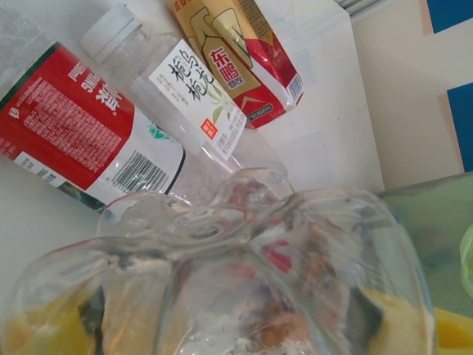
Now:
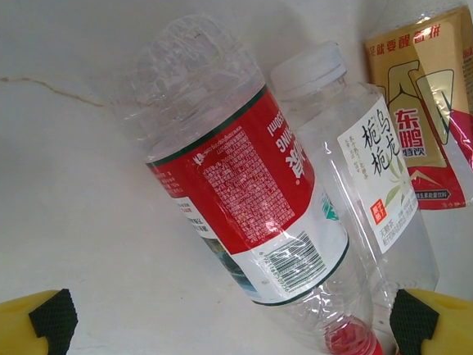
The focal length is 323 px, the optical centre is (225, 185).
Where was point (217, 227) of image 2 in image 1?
[60, 169]
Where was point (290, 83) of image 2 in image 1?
[96, 45]
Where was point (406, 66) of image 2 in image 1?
[200, 14]
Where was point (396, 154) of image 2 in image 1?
[211, 82]
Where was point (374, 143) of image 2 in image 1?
[185, 76]
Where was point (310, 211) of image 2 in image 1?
[136, 134]
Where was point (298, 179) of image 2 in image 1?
[114, 111]
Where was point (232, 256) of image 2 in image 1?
[86, 191]
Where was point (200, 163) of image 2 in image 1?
[17, 116]
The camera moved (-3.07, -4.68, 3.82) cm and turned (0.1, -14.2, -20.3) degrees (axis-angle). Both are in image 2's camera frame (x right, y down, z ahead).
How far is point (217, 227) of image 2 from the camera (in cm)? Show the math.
In image 1: (60, 169)
Lens distortion: small
With the camera's turn undone = (60, 169) rotated by (-0.1, 14.2, 20.3) degrees = (164, 133)
Parallax in y = 133 − 227 = -94 px
Pixels from centre = 133 − 185 = -52 px
Depth = (focal length × move down − pixels from centre × move ahead) / parallax = (323 × (-4.68) − (-52) × 3.82) / (-94) = (-1511.64 − (-198.64)) / (-94) = -1313 / (-94) = 14.0 cm
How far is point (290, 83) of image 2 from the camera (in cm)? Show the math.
In image 1: (96, 45)
Lens distortion: small
With the camera's turn undone = (96, 45) rotated by (-0.1, 14.2, 20.3) degrees = (233, 31)
Parallax in x = 233 − 290 = -57 px
Pixels from centre = 233 − 225 = 8 px
Depth = (focal length × move right − pixels from centre × move ahead) / parallax = (323 × (-3.07) − 8 × 3.82) / (-57) = (-991.61 − 30.56) / (-57) = -1022.17 / (-57) = 17.9 cm
